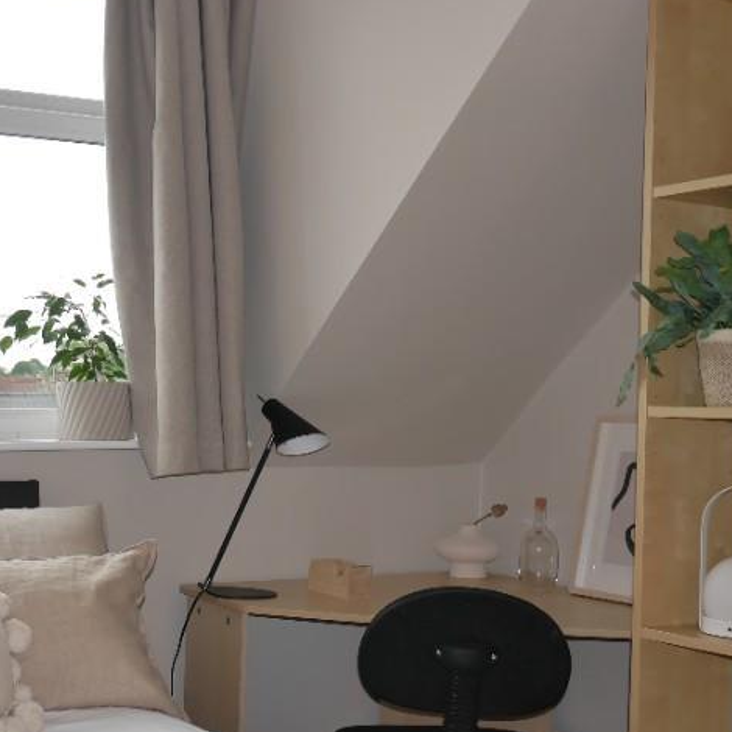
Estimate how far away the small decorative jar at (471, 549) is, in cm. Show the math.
Endpoints: (439, 550), (497, 550)
Real span ≈ 15.5 cm
Span in pixels = 497 − 439 = 58 px
Focal length ≈ 1290 px
Depth = focal length × real span / span in pixels = 1290 × 15.5 / 58 = 344.7 cm
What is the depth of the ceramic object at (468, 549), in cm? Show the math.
Endpoints: (439, 550), (497, 550)
Real span ≈ 15.5 cm
Span in pixels = 497 − 439 = 58 px
Depth = focal length × real span / span in pixels = 1290 × 15.5 / 58 = 344.7 cm
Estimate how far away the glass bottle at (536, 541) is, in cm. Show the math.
Endpoints: (544, 496), (533, 584)
Real span ≈ 22.4 cm
Span in pixels = √((544 − 533)² + (584 − 496)²) = 89 px
Depth = focal length × real span / span in pixels = 1290 × 22.4 / 89 = 324.7 cm
